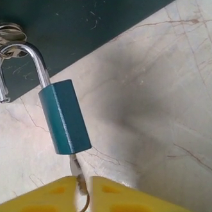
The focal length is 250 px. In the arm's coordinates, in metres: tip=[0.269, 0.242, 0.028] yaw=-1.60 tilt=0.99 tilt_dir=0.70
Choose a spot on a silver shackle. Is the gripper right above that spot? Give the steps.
Silver shackle: at (43, 76)
Where the gripper would land: (116, 183)
Offset right in the picture ~ -0.006 m
Offset up in the picture ~ 0.041 m
Picture right, in the arm's axes = (cos(yaw), sin(yaw)) = (cos(-1.60), sin(-1.60)) = (-0.029, -1.000)
Picture up, in the arm's axes = (-sin(yaw), cos(yaw)) = (1.000, -0.029)
Move = offset right * picture right + offset up * picture up = -0.006 * (-0.029, -1.000) + 0.041 * (1.000, -0.029) = (0.041, 0.005) m
Goal = tip + move = (0.269, 0.242) + (0.041, 0.005) = (0.310, 0.247) m
Distance to move = sqrt(0.041**2 + 0.005**2) = 0.041 m
Lined up (within 0.02 m)? 0.041 >= 0.02, so no
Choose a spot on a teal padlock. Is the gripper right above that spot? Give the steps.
Teal padlock: at (65, 118)
Where the gripper would land: (116, 183)
Offset right in the picture ~ 0.002 m
Offset up in the picture ~ 0.025 m
Picture right, in the arm's axes = (cos(yaw), sin(yaw)) = (cos(-1.60), sin(-1.60)) = (-0.029, -1.000)
Picture up, in the arm's axes = (-sin(yaw), cos(yaw)) = (1.000, -0.029)
Move = offset right * picture right + offset up * picture up = 0.002 * (-0.029, -1.000) + 0.025 * (1.000, -0.029) = (0.025, -0.003) m
Goal = tip + move = (0.269, 0.242) + (0.025, -0.003) = (0.294, 0.239) m
Distance to move = sqrt(0.025**2 + (-0.003)**2) = 0.025 m
Lined up (within 0.02 m)? 0.025 >= 0.02, so no
